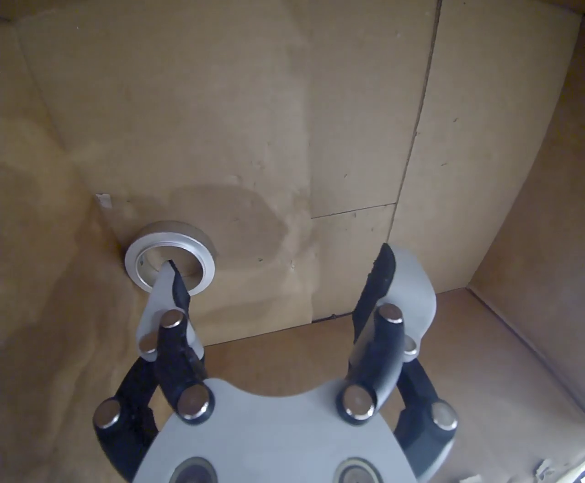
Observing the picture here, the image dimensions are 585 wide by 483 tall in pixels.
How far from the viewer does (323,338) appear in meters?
0.198

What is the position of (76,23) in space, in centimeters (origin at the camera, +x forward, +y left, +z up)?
(7.0, 7.7, 8.2)

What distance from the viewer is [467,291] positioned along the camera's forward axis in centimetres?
21.9

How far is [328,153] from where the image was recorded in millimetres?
119

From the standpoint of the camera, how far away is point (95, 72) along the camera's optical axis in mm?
80

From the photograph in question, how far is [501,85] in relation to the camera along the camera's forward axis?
4.33 inches

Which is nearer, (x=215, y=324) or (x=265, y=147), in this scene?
(x=265, y=147)

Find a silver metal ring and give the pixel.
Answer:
(149, 246)

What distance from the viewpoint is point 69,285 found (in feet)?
0.278

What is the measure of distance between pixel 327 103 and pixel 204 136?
62mm

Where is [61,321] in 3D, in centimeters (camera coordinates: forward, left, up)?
(7.8, 8.2, -2.9)

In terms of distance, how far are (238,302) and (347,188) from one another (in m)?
0.119

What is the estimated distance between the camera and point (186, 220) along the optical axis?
127 mm

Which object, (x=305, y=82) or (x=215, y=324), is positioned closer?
(x=305, y=82)

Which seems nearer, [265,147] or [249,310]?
[265,147]

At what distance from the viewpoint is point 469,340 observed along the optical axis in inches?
7.12

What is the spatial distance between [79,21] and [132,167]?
0.191 feet

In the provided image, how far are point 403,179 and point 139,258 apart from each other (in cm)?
16.8
